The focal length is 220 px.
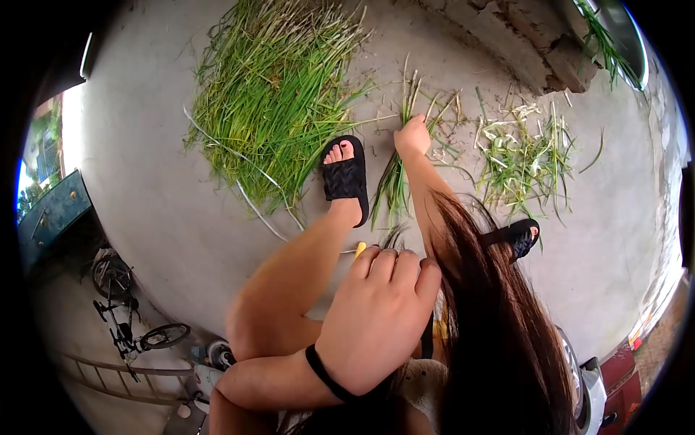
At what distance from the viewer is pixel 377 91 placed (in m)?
0.467

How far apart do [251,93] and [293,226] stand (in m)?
0.426

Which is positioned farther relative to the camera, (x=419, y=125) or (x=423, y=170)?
(x=419, y=125)

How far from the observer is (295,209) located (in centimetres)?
67.1

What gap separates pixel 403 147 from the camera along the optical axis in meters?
0.421

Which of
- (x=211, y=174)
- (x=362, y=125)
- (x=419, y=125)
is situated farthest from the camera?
(x=211, y=174)

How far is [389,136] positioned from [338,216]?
0.236 meters

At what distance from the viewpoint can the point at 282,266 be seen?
315 millimetres

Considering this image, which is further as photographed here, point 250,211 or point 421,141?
point 250,211

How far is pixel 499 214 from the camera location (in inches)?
22.06

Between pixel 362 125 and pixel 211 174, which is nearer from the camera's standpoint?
pixel 362 125

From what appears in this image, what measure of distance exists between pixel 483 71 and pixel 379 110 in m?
0.288

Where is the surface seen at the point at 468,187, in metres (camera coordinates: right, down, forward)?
(0.300, -0.079, 0.542)

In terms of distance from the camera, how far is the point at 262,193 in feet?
2.158

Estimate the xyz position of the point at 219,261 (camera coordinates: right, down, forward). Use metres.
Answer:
(-0.665, 0.212, 0.905)

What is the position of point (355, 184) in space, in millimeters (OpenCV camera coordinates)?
(-6, -75, 512)

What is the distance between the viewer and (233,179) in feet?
2.121

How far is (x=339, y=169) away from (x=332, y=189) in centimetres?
5.1

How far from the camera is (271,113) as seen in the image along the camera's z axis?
1.567 ft

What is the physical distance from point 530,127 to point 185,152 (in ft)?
3.724

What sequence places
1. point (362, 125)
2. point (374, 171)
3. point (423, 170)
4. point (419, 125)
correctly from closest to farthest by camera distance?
point (423, 170) → point (419, 125) → point (362, 125) → point (374, 171)

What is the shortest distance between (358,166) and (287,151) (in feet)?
0.664

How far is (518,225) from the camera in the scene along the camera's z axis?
556 mm
